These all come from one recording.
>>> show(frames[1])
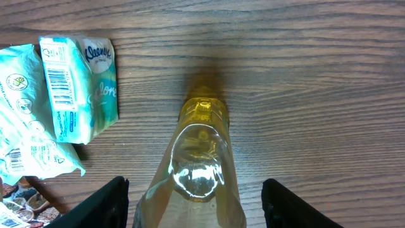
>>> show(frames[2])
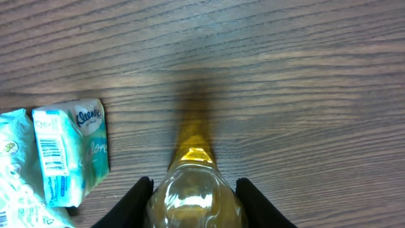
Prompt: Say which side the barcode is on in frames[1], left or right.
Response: left

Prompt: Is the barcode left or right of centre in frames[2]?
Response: left

